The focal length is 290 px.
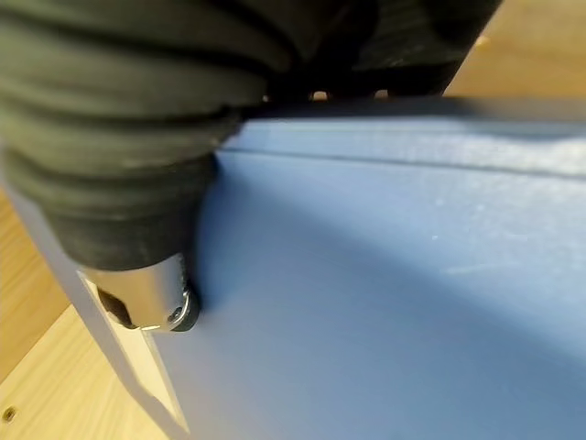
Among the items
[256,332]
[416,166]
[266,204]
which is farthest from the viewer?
[256,332]

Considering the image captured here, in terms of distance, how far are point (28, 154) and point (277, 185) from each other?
57 millimetres

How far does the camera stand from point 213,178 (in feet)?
0.245

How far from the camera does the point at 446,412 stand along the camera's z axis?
7.5 centimetres

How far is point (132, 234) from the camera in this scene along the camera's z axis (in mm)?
71

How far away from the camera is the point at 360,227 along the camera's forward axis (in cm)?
6.3

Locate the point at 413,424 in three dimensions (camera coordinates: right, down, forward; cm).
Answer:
(3.9, 5.6, 8.4)

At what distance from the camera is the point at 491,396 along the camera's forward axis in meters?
0.066

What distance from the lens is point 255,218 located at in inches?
3.01

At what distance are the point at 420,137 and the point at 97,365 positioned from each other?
374 mm

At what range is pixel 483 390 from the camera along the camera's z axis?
2.59 inches

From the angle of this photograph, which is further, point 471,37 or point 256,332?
point 256,332

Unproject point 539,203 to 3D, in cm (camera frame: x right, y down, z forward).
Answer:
(4.1, -0.5, 4.5)

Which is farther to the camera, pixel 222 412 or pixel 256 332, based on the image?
pixel 222 412

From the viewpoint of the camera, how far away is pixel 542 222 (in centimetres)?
4.6

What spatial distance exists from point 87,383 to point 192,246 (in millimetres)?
312

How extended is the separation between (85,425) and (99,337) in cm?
16.6

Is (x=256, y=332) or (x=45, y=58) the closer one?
(x=45, y=58)

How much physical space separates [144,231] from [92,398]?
31.6 cm

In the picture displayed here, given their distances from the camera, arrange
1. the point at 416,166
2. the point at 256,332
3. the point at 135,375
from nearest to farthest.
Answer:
1. the point at 416,166
2. the point at 256,332
3. the point at 135,375

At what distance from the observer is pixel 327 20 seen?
0.204ft

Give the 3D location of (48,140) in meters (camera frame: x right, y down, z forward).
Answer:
(-0.050, -0.020, 0.062)

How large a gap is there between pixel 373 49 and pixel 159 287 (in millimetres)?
84
